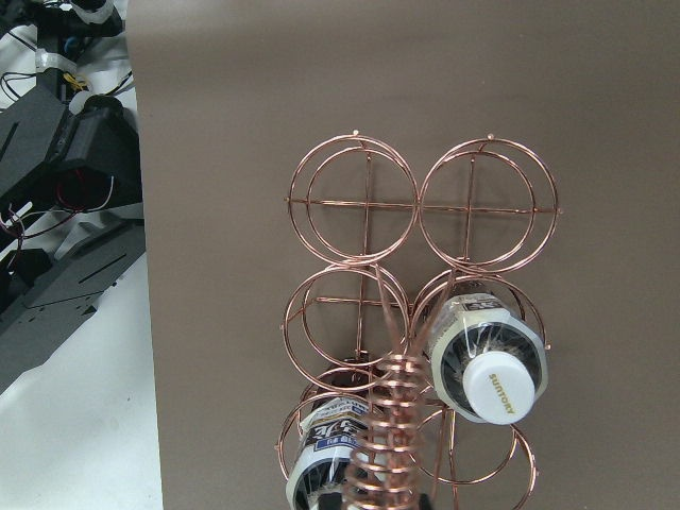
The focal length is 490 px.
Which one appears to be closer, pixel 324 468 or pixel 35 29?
pixel 324 468

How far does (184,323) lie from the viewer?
1.522 feet

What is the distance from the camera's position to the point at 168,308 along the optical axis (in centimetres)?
46.5

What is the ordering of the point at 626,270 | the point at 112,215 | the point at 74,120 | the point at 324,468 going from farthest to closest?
1. the point at 112,215
2. the point at 74,120
3. the point at 626,270
4. the point at 324,468

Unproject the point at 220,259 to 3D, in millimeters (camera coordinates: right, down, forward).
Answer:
(-111, 2, 457)

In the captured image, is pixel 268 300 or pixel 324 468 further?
pixel 268 300

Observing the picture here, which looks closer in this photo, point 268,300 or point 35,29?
point 268,300

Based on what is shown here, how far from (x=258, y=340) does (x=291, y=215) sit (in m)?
0.120

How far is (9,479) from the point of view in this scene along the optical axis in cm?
61.1

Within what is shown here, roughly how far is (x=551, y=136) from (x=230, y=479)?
425 mm

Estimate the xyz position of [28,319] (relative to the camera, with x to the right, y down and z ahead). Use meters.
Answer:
(-0.287, 0.056, 0.452)

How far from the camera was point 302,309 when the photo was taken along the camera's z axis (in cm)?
45.0

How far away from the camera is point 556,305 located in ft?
1.399

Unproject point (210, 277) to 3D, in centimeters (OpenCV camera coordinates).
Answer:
(-12.0, 1.8, 45.9)

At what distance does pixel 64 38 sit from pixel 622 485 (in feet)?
2.315

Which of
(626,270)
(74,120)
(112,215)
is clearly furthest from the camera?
(112,215)

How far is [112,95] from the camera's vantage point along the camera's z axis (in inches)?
22.17

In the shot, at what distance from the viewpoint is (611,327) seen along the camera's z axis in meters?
0.422

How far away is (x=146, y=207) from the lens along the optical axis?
460 mm

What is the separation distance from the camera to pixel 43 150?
42.5 centimetres

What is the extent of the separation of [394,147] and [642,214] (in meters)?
0.215

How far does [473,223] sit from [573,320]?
0.391ft

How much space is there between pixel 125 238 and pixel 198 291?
8.9 cm
